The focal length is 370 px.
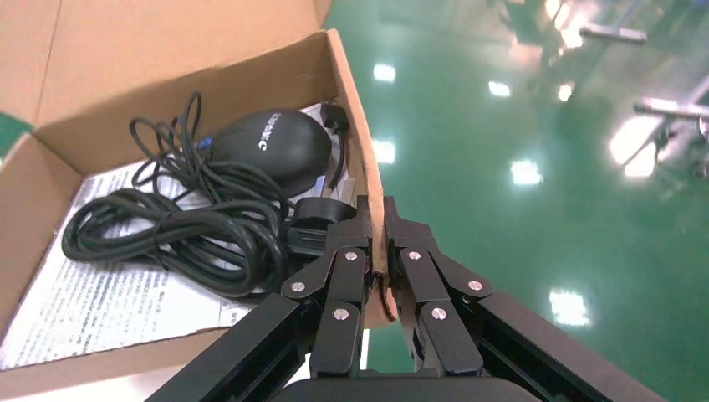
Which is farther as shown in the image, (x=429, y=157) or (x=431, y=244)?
(x=429, y=157)

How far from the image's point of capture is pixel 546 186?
18.01 inches

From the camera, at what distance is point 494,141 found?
1.629 ft

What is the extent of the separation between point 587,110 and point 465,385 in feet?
2.063

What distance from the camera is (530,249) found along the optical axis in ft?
1.314

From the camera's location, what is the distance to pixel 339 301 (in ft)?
0.304

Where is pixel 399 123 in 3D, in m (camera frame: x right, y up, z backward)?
(0.057, 0.110, -0.495)

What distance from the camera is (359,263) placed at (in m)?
0.110

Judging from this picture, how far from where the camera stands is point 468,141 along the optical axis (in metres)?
0.491

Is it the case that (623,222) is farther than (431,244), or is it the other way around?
(623,222)

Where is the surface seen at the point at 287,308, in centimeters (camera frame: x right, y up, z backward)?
(-1.8, -2.6, -9.2)

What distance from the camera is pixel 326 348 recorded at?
0.077 m

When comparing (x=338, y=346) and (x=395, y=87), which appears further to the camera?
(x=395, y=87)

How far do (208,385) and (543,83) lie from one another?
0.664 m

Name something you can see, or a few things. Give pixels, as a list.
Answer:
- mouse [272,142]

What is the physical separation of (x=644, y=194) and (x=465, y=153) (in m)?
0.238

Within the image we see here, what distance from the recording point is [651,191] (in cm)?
47.3
